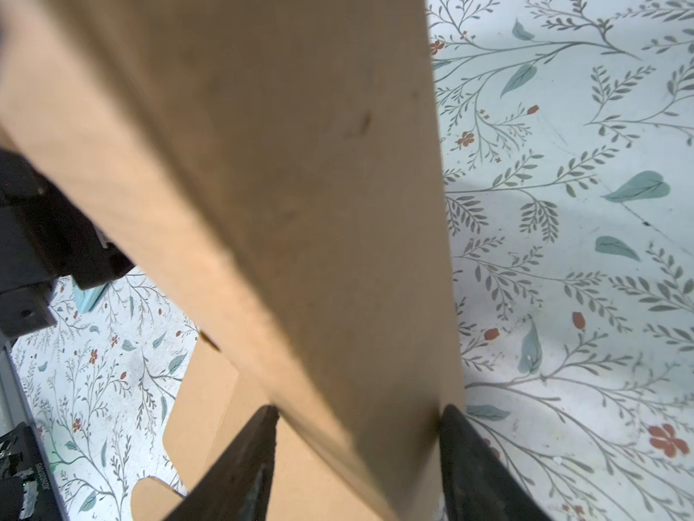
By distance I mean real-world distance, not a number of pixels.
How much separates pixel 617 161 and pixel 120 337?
21.32 inches

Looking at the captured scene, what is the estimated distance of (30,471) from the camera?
0.40m

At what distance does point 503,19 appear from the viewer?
24.7 centimetres

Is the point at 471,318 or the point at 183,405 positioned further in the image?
the point at 183,405

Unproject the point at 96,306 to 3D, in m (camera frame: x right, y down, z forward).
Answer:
(-0.365, 0.062, 0.446)

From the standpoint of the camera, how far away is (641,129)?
180 mm

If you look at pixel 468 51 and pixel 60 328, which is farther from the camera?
pixel 60 328

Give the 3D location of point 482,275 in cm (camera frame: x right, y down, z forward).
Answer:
(9.8, 1.0, 20.5)

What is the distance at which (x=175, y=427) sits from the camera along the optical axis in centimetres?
26.2

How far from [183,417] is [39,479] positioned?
0.31m

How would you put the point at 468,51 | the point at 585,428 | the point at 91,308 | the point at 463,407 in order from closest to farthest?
1. the point at 463,407
2. the point at 585,428
3. the point at 468,51
4. the point at 91,308

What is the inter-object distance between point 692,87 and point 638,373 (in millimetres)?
170

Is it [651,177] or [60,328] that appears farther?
[60,328]

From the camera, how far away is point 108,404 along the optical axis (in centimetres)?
37.2

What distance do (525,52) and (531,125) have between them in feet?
0.21

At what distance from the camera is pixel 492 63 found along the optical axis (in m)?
0.24

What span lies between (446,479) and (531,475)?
0.394 ft

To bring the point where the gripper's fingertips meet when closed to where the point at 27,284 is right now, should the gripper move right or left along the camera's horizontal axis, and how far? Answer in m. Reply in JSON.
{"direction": "left", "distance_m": 0.120}

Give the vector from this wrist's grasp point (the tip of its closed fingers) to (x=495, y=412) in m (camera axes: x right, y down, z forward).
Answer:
(0.090, 0.040, 0.086)

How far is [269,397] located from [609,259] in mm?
207

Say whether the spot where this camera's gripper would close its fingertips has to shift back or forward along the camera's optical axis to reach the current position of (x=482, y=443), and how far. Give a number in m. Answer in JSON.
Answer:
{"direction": "back", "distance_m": 0.019}

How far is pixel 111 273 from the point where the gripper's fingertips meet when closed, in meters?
0.13

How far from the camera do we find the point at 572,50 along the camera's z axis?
213mm

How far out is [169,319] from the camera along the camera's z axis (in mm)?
359

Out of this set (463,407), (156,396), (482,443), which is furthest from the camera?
(156,396)

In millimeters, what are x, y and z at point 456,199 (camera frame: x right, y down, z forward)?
(87, -45, 228)

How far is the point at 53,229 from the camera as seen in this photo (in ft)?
0.39
